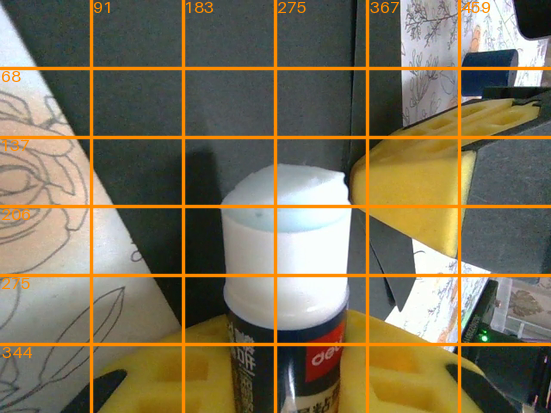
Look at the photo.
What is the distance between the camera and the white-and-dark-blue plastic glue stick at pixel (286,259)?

5.5 centimetres

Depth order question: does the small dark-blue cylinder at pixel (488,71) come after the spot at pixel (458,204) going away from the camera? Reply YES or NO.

YES

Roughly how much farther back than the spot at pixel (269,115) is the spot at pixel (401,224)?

2.4 centimetres

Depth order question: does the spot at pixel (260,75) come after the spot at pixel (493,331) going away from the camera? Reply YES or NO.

NO

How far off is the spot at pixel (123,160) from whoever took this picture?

6.4 centimetres

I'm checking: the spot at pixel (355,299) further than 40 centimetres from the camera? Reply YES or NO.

NO

